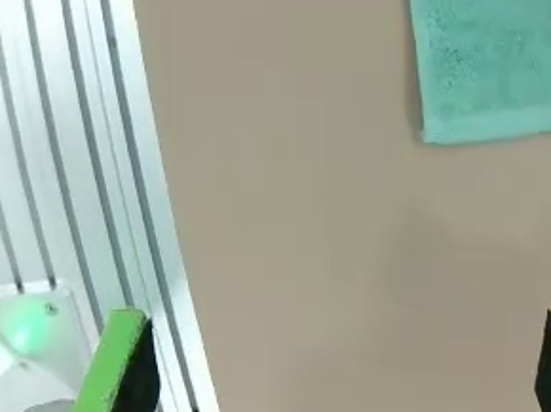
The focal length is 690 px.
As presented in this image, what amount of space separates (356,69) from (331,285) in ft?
0.388

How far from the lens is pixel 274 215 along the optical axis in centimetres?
36.7

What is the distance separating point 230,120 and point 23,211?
247 mm

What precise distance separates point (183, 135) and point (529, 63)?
0.609ft

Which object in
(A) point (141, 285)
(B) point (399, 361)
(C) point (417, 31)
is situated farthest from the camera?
(A) point (141, 285)

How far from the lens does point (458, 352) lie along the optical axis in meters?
0.384

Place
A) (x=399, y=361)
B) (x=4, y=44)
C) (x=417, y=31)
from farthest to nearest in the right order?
(x=4, y=44)
(x=399, y=361)
(x=417, y=31)

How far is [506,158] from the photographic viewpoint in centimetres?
35.3

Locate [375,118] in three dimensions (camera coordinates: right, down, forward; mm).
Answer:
(51, -45, 351)

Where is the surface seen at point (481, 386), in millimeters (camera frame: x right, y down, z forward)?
(121, 110, 390)

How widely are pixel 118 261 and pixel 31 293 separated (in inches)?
3.26

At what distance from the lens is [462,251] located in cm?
36.8

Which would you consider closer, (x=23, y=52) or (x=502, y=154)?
(x=502, y=154)

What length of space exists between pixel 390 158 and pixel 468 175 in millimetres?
43

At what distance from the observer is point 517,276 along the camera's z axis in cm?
37.1

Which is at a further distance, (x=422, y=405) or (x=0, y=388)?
(x=0, y=388)

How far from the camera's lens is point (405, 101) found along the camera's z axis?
0.348 metres

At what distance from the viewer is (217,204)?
14.45 inches

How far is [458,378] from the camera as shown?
1.277 ft

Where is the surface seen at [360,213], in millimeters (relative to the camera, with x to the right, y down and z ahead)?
(45, 4, 365)

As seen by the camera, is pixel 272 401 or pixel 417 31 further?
pixel 272 401

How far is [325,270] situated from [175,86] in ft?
0.417

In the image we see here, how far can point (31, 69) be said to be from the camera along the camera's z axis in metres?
0.491
